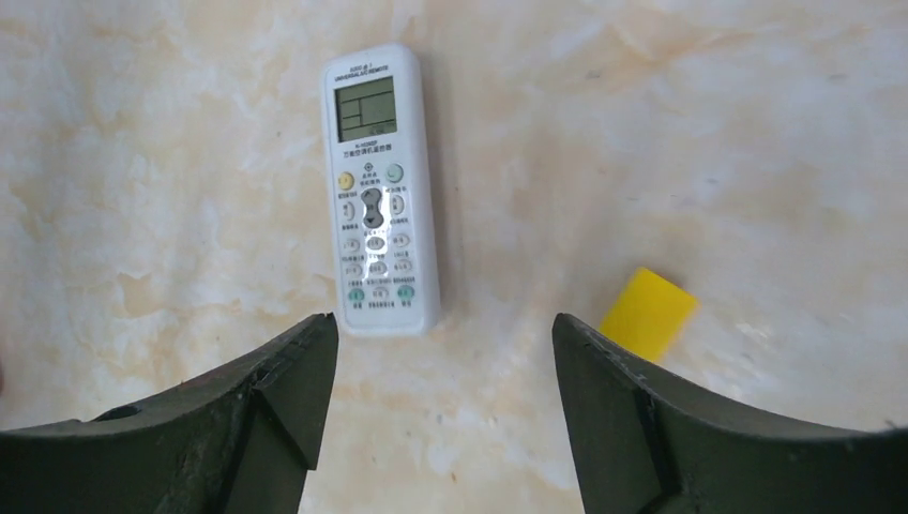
> Along the approach direction, how far must the gripper still advance to reach the yellow block near (653,307)? Round it.
Approx. 2 centimeters.
> Looking at the image, does the remote control near (373,123) sit to the right of the end effector? Write 1 for yes and 0 for no.
0
> Would the gripper have to move left or right to meet the yellow block near (653,307)?
Going by the photo, right.
> What is the remaining forward travel for the fingers to reach the remote control near (373,123)? Round it.
10 centimeters in the pointing direction.
